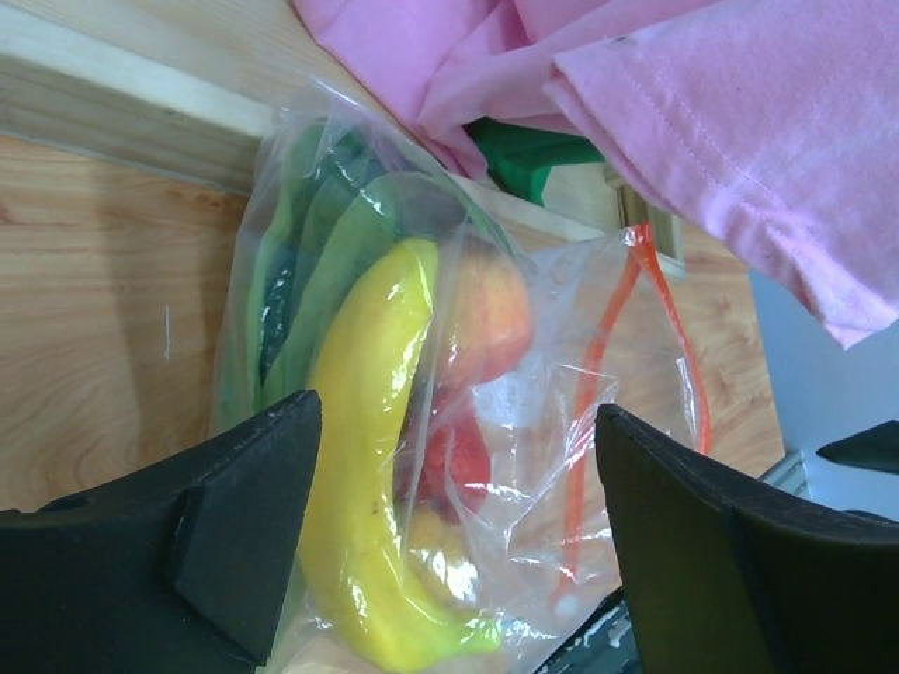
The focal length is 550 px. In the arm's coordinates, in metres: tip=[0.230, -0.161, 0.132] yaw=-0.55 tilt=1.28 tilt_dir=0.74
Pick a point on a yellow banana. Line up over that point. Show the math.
Yellow banana: pixel (367, 590)
Going straight down, the gripper lands at: (380, 422)
Error right in the picture ≈ 0.004 m
Error up in the picture ≈ -0.050 m
Picture right, in the arm's axes = (cos(yaw), sin(yaw)) = (cos(-0.55), sin(-0.55)) = (0.853, -0.523)
Picture up, in the arm's axes = (-sin(yaw), cos(yaw)) = (0.523, 0.853)
Move = error right × picture right + error up × picture up = 0.004 × (0.853, -0.523) + (-0.050) × (0.523, 0.853) = (-0.023, -0.045) m
Target = tip + move = (0.230, -0.161) + (-0.023, -0.045) = (0.207, -0.206) m
Distance to move = √((-0.023)² + (-0.045)²) = 0.051 m
Lined up before the move (within 0.02 m)? 0.051 ≥ 0.02, so no
